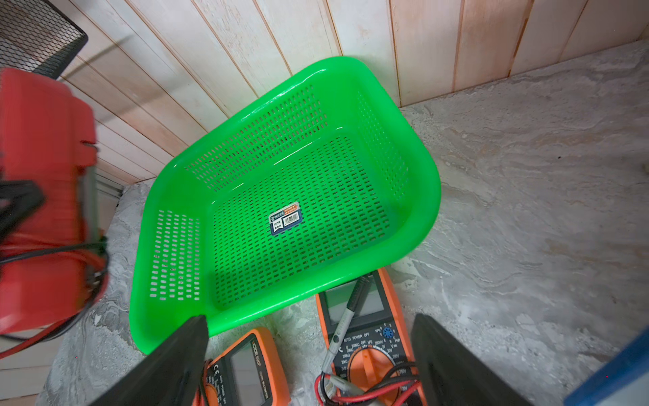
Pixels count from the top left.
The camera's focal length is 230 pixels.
Query: Side of the barcode label at 286,218 with respect to the end effector: left or right? Use a full sentence.
Result: The lateral correction needed for the barcode label at 286,218 is to the left.
Query: If we only count the gripper's forward direction, how far is the barcode label at 286,218 from the fingertips? Use a full sentence.
Result: The approach-axis offset between the TCP and the barcode label at 286,218 is 9.4 in.
